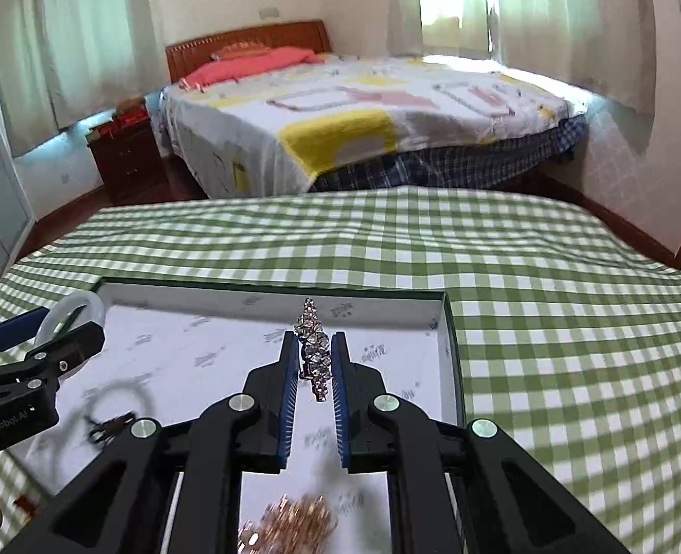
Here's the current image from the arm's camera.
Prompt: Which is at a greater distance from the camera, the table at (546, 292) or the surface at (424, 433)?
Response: table at (546, 292)

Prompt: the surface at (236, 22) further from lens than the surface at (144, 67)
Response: yes

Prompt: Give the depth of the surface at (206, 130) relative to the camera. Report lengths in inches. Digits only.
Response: 31.3

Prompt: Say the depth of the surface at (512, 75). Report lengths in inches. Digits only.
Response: 46.1

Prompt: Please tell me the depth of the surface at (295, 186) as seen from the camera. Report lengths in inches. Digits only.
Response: 18.6

